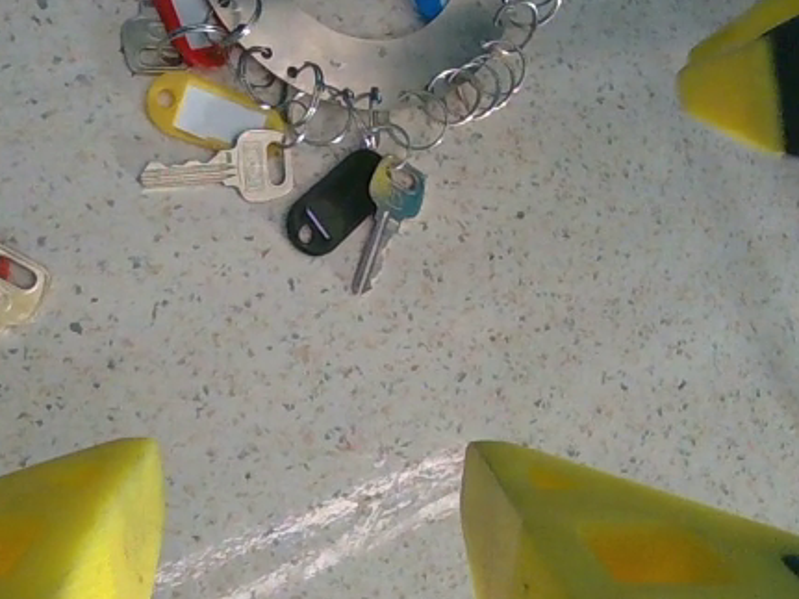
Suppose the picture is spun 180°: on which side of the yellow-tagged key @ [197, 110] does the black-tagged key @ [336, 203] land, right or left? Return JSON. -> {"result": "left"}
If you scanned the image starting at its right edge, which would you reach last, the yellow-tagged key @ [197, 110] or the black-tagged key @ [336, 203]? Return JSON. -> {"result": "the yellow-tagged key"}
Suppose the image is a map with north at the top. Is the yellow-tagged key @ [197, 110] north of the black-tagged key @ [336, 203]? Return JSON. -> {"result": "yes"}
